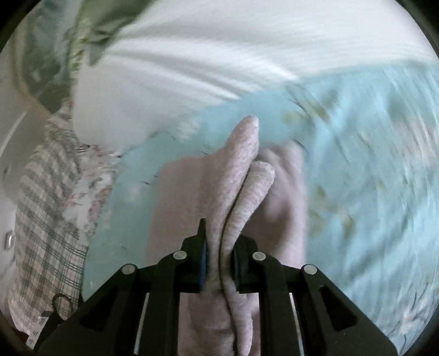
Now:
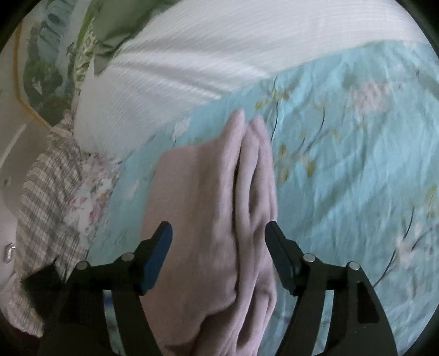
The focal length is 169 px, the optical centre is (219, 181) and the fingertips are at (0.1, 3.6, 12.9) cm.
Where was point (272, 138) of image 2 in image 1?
[306, 174]
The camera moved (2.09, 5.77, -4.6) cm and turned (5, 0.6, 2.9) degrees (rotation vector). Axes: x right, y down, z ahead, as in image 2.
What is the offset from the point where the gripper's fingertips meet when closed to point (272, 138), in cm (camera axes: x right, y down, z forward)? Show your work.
Match in image 1: (306, 174)
Lens distortion: small
With the camera's turn undone = (306, 174) rotated by (-5, -0.6, -2.9) degrees = (304, 184)
Parallax in y = 184 - 138 = 46 px
Pixels from centre = 184 - 181 = 3 px
Depth = (focal length * move down - pixels from centre * move ahead) / parallax = (169 * 5.77 - 3 * (-4.6)) / 46 = (975.13 - (-13.8)) / 46 = 988.93 / 46 = 21.5 cm
Right of the camera ≈ 7.3 cm
Down from the camera ≈ -5.8 cm
From the fingertips = (right, down, depth) - fingertips = (7.3, -5.8, 21.5) - (0.1, 3.6, 12.9) = (7.2, -9.4, 8.6) cm
Would closing now pinch that exact spot? no
